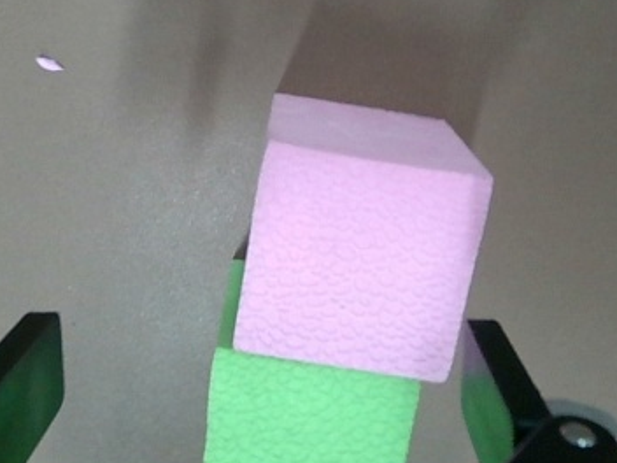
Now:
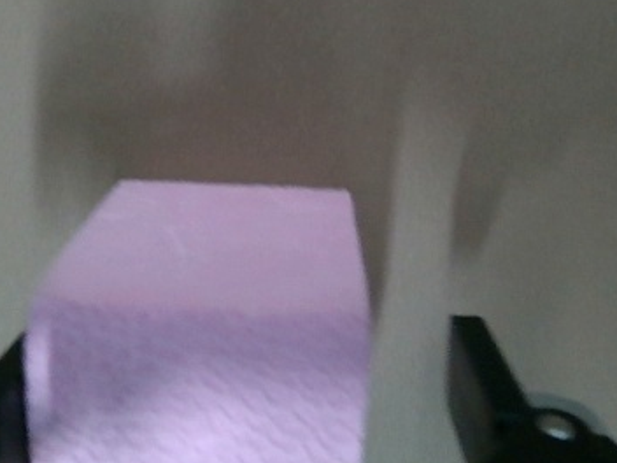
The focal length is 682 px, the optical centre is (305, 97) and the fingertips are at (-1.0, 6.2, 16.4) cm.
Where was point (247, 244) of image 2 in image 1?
[397, 139]
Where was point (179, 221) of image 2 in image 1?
[336, 120]
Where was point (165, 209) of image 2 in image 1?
[321, 112]
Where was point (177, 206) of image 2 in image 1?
[328, 112]
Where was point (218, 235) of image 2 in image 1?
[375, 132]
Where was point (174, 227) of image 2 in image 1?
[335, 122]
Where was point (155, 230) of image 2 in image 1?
[323, 122]
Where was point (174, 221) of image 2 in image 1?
[332, 119]
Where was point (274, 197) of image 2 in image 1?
[395, 117]
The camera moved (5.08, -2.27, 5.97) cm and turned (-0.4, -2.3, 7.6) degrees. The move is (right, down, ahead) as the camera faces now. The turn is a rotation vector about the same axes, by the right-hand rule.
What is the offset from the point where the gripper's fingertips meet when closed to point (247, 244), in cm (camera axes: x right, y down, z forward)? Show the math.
Match in image 1: (397, 139)
Lens distortion: small
Corrected for the turn = (397, 139) rotated by (0.4, 2.3, -7.6) degrees = (429, 120)
Parallax in x = 429 - 247 = 182 px
Pixels from centre = 429 - 305 = 124 px
Depth = (focal length × move right - pixels from centre × move ahead) / parallax = (682 × 5.08 - 124 × 5.97) / 182 = (3464.56 - 740.28) / 182 = 2724.28 / 182 = 15.0 cm
Right of the camera = (x - centre x) × depth / focal length = (247 - 305) × 15.0 / 682 = -1.3 cm
Down from the camera = (y - centre y) × depth / focal length = (244 - 97) × 15.0 / 682 = 3.2 cm
From the fingertips = (right, down, depth) - fingertips = (-1.3, 3.2, 15.0) - (-1.0, 6.2, 16.4) = (-0.3, -3.0, -1.4) cm
Would closing now pinch that exact spot? no
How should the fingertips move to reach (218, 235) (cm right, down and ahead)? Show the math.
Match in image 1: (375, 132)
Lens distortion: small
Corrected for the turn = (375, 132) rotated by (0.4, 2.3, -7.6) degrees = (406, 116)
Parallax in x = 406 - 218 = 188 px
Pixels from centre = 406 - 305 = 101 px
Depth = (focal length × move right - pixels from centre × move ahead) / parallax = (682 × 5.08 - 101 × 5.97) / 188 = (3464.56 - 602.97) / 188 = 2861.59 / 188 = 15.2 cm
Right of the camera = (x - centre x) × depth / focal length = (218 - 305) × 15.2 / 682 = -1.9 cm
Down from the camera = (y - centre y) × depth / focal length = (235 - 97) × 15.2 / 682 = 3.1 cm
From the fingertips = (right, down, depth) - fingertips = (-1.9, 3.1, 15.2) - (-1.0, 6.2, 16.4) = (-0.9, -3.1, -1.2) cm
Would closing now pinch that exact spot? no
